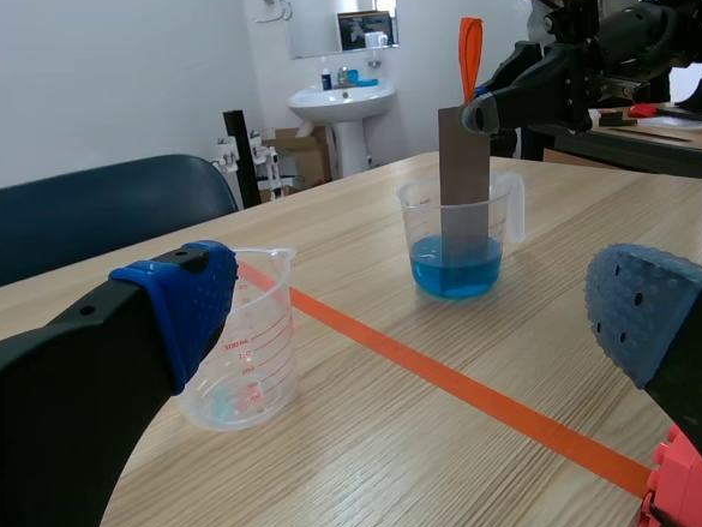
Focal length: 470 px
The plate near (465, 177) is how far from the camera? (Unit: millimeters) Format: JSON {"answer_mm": 379}
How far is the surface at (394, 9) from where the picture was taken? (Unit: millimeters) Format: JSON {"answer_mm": 2397}
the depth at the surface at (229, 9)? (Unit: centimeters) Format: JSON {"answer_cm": 225}
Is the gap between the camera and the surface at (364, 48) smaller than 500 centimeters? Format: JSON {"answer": true}
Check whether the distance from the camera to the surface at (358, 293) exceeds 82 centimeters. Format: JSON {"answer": false}
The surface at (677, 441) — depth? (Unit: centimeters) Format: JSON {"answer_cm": 18}
